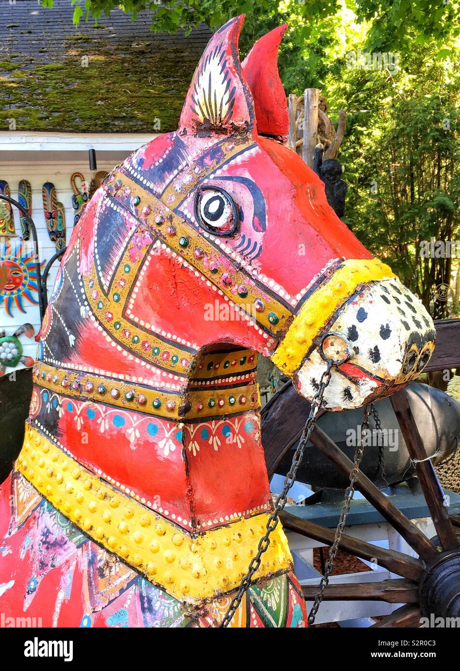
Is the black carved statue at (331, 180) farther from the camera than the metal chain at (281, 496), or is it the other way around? the black carved statue
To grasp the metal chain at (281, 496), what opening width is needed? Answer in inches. 0.6 in
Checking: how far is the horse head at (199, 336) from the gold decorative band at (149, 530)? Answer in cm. 37.2 cm
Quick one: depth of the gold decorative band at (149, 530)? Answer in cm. 180.5 cm
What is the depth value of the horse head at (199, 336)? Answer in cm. 179.2 cm
